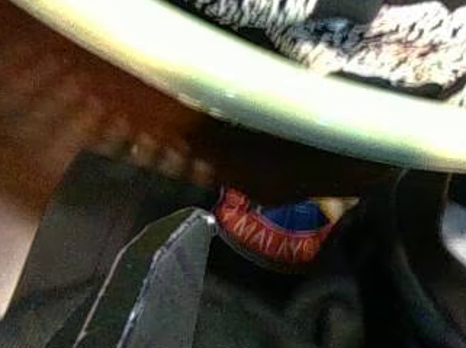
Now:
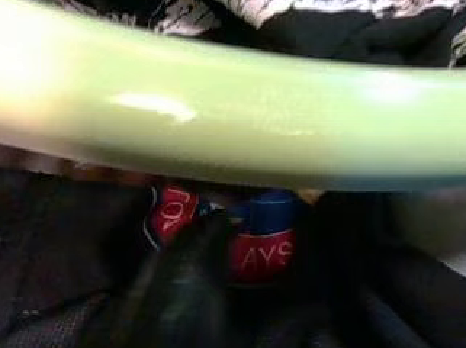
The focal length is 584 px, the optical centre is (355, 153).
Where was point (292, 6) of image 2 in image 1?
[341, 69]
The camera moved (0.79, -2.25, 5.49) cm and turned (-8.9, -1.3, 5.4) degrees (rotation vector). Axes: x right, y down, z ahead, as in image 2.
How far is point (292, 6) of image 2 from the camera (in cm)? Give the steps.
Match in image 1: (341, 69)
Lens distortion: small
With the camera's turn undone = (341, 69) rotated by (8.9, 1.3, -5.4) degrees = (342, -25)
Shift in x = 342 - 292 = 50 px
Pixels from centre = 342 - 355 = -13 px
Depth = (focal length × move right - pixels from centre × move ahead) / shift = (584 × 0.79 - (-13) × 5.49) / 50 = (461.36 - (-71.37)) / 50 = 532.73 / 50 = 10.7 cm
